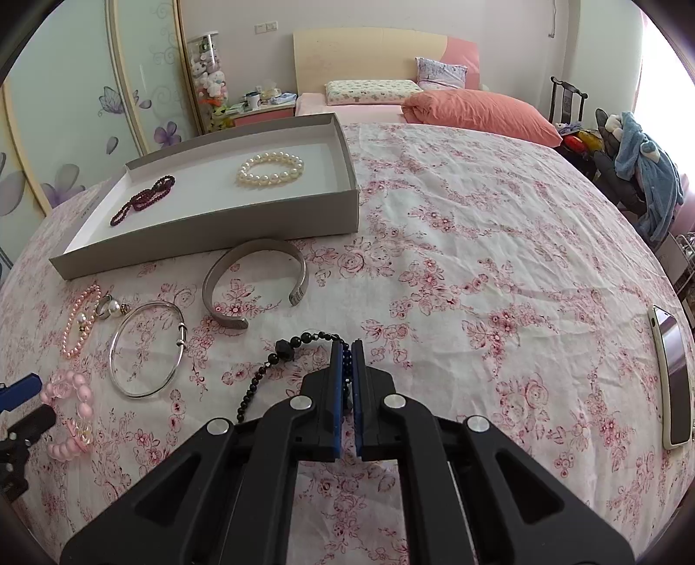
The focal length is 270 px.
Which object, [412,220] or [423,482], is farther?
[412,220]

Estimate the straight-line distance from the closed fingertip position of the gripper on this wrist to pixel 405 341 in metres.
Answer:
0.030

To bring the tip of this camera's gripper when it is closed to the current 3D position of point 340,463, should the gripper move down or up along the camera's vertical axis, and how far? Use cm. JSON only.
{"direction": "down", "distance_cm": 4.1}

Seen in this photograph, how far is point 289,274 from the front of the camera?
0.164 metres

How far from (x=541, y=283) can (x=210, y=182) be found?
32.3 centimetres

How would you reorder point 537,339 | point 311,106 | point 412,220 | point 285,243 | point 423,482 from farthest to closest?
point 311,106 → point 412,220 → point 285,243 → point 537,339 → point 423,482

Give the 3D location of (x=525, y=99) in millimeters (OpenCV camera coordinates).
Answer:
(1763, -1805, 1733)

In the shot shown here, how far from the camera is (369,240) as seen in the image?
0.181 metres

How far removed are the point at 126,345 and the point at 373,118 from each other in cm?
144.9

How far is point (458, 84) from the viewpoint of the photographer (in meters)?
1.533

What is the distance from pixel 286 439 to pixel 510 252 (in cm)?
18.9

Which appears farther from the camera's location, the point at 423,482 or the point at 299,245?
the point at 299,245

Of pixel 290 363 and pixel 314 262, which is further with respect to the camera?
pixel 314 262

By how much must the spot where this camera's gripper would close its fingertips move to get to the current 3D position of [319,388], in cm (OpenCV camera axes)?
(-1.1, 0.0, -4.2)

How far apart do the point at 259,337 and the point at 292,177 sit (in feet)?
0.533

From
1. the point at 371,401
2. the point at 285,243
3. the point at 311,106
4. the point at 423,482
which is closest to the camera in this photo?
the point at 423,482

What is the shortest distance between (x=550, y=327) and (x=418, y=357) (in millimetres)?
92

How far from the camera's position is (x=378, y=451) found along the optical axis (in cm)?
6.4

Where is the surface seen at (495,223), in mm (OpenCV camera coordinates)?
(123, -49, 195)

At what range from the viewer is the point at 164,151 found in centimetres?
28.1

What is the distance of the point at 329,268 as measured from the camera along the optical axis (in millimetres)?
167

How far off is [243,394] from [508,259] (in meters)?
0.189

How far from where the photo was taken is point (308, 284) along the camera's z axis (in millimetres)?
160

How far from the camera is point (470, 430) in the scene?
0.062m

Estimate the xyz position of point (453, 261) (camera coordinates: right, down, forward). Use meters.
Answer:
(0.071, -0.014, 0.168)

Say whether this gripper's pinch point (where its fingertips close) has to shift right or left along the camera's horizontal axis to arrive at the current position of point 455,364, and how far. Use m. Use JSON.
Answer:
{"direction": "right", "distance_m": 0.054}

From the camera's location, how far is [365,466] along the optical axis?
3.73 inches
